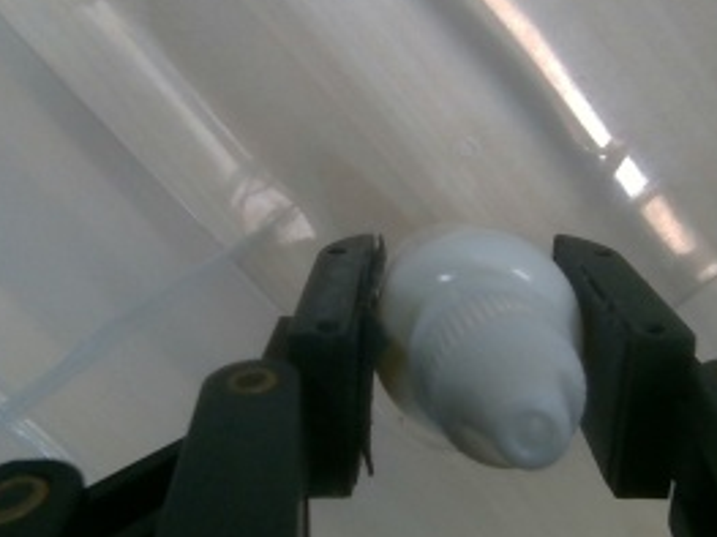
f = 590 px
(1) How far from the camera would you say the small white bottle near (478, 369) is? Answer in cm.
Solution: 7.2 centimetres
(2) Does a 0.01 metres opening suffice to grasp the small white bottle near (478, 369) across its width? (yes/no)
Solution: no
